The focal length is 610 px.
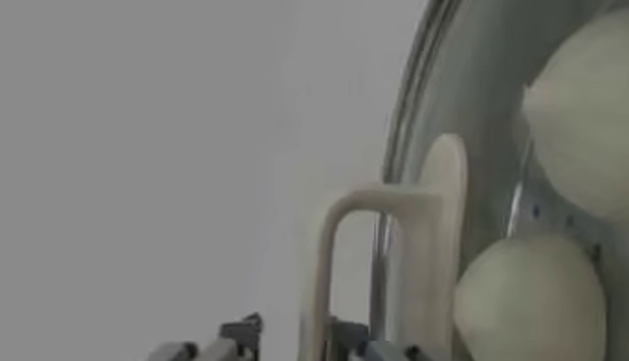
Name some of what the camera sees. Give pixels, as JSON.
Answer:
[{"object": "glass lid", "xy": [450, 63]}]

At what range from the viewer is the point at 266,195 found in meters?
0.527

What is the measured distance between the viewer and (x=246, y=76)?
1.715ft

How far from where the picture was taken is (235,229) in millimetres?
524

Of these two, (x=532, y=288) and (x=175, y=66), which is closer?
(x=532, y=288)

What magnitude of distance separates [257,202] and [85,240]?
152 millimetres

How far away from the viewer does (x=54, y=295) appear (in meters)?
0.502

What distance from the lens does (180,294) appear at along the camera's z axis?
517 mm

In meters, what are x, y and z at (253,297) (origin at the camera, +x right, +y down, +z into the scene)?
(-0.054, 0.102, 0.525)

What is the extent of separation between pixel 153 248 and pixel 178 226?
0.029 meters

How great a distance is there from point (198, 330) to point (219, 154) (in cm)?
15.4

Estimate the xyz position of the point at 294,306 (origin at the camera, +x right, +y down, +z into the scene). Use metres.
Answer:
(-0.019, 0.111, 0.530)

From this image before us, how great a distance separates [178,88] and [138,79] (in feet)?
0.117

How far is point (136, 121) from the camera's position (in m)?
0.513

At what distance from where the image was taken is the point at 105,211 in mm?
509

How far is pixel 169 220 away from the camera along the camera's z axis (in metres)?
0.516

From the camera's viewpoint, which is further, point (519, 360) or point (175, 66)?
point (175, 66)
